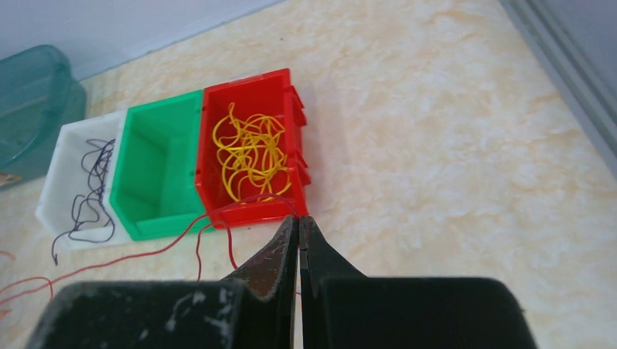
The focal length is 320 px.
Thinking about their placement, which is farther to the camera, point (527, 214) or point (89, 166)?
point (89, 166)

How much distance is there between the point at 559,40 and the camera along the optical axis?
39.5 centimetres

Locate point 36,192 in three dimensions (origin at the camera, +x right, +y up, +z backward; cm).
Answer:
(-47.5, -3.1, -54.7)

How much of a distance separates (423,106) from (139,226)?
39.5 centimetres

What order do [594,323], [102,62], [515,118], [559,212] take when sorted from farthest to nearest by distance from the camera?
[102,62]
[515,118]
[559,212]
[594,323]

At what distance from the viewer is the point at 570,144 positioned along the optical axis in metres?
0.34

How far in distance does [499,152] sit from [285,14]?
40.7 cm

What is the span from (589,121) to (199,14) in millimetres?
616

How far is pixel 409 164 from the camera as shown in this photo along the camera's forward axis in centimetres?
38.2

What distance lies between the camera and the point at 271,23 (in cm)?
54.9

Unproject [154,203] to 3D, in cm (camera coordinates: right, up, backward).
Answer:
(-21.9, -4.1, -44.8)

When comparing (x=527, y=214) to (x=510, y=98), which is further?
(x=510, y=98)

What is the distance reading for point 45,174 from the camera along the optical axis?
1.811ft

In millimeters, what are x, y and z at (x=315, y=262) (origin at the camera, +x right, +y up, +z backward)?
(2, -24, -87)

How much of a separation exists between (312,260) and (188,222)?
0.34 m

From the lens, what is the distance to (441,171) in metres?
0.37

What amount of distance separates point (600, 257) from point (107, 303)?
401 mm

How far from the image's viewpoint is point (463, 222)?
340 millimetres

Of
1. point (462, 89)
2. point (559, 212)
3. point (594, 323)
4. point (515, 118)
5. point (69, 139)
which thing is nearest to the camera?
point (594, 323)

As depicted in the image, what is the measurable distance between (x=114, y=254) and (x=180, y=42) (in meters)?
0.40

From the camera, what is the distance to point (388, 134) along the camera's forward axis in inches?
15.95

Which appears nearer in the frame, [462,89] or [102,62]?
[462,89]

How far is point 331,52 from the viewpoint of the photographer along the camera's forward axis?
0.48 metres
